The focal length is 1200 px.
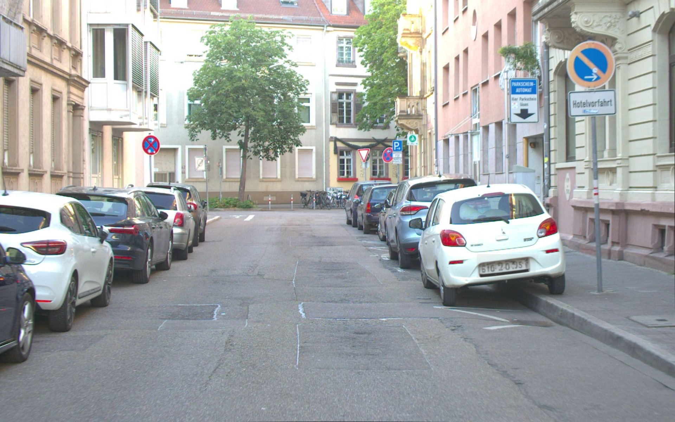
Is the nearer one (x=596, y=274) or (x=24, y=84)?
(x=596, y=274)

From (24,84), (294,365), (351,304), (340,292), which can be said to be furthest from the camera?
(24,84)

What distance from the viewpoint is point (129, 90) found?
1436 inches

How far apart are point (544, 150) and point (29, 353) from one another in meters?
21.0

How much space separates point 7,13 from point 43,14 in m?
6.41

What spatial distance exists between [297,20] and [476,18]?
4080cm

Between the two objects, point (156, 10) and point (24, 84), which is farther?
point (156, 10)

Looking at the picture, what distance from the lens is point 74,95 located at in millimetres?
31988

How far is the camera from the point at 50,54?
28706 mm

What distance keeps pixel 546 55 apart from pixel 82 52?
1312 centimetres

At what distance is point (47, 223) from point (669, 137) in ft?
34.7

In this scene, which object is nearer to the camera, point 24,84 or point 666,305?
point 666,305

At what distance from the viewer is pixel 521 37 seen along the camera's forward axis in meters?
31.8

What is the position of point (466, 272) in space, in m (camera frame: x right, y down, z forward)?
(1.65, 0.81, 15.14)

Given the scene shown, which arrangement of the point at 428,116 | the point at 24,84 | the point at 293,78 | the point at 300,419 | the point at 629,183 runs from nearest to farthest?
1. the point at 300,419
2. the point at 629,183
3. the point at 24,84
4. the point at 428,116
5. the point at 293,78

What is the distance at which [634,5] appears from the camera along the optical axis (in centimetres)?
2045

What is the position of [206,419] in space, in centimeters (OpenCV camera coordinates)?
(-86, 141, 807)

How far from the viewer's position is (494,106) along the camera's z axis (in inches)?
1424

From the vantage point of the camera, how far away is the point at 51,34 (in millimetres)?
29200

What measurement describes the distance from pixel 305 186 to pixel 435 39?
93.5ft

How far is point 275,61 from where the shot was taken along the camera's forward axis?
232ft

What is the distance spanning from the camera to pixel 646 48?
789 inches

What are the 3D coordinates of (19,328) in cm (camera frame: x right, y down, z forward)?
(-262, 100, 997)
